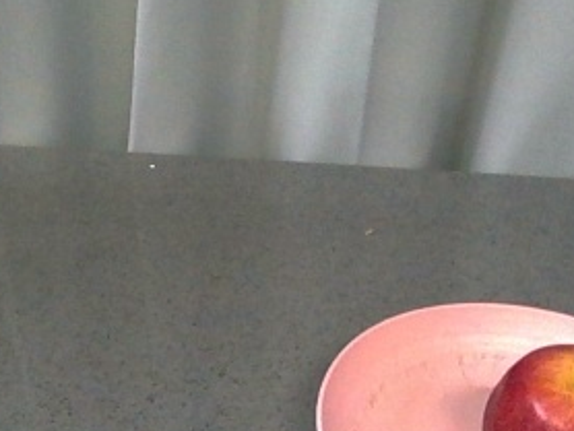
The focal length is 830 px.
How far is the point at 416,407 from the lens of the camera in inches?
17.93

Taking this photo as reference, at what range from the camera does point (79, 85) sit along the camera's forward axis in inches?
28.30

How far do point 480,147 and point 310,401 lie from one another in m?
0.364

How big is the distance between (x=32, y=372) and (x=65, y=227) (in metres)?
0.179

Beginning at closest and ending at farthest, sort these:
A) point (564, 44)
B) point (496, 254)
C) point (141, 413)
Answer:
point (141, 413)
point (496, 254)
point (564, 44)

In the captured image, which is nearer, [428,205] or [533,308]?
[533,308]

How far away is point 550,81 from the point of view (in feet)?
2.288

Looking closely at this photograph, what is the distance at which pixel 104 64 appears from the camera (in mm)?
717

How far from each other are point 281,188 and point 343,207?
59 millimetres

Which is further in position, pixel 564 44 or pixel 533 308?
pixel 564 44

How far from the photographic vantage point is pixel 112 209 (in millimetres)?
655

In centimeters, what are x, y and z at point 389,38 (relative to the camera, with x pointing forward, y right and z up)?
(68.5, 8.0, 14.2)

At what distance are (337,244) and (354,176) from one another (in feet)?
0.404

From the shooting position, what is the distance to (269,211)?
665 mm

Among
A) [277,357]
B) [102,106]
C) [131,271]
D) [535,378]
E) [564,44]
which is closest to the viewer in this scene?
[535,378]

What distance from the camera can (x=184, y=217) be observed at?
25.45 inches

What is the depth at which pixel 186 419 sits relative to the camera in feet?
1.439

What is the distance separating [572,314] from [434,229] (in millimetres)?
131

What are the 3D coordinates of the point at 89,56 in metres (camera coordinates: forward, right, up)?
(0.710, -0.171, 0.137)

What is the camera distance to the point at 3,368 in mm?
468

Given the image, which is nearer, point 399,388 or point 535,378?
point 535,378

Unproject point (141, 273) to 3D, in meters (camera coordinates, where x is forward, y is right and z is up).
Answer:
(0.570, -0.102, -0.041)

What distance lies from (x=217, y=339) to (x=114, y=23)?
0.325 m
